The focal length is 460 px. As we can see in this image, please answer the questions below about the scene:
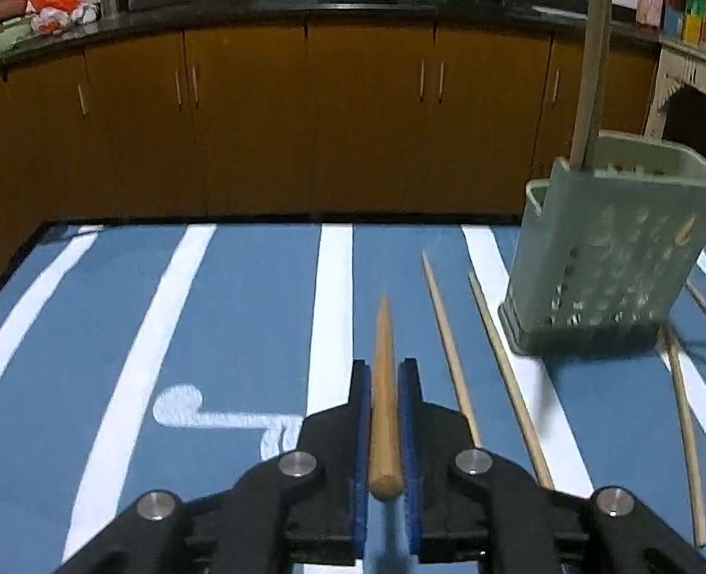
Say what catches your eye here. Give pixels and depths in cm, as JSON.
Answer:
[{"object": "brown kitchen cabinets", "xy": [252, 118], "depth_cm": 137.4}, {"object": "blue-and-white striped worktop", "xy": [207, 343], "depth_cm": 31.6}]

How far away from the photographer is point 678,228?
9.28 inches

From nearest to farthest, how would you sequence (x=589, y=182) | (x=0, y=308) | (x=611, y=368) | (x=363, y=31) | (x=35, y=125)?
(x=589, y=182) < (x=611, y=368) < (x=0, y=308) < (x=363, y=31) < (x=35, y=125)

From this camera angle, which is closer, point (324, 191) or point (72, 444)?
point (72, 444)

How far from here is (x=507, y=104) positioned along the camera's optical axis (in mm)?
1337

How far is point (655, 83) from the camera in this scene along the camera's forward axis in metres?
1.21

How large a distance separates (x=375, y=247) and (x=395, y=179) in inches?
46.07

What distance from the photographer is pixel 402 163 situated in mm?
1483

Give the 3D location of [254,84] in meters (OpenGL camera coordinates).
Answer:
(-0.313, 0.621, -1.303)

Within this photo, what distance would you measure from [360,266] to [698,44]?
2.06 meters

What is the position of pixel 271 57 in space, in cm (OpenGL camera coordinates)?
(-25.7, 68.6, -124.8)

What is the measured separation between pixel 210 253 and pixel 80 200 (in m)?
1.52

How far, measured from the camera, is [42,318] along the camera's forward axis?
324 mm

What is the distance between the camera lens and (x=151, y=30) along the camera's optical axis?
3.830ft

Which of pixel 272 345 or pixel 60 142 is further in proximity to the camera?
pixel 60 142

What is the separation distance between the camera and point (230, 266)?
15.18 inches

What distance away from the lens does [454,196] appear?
156.4cm

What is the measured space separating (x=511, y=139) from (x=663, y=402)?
1.33 meters
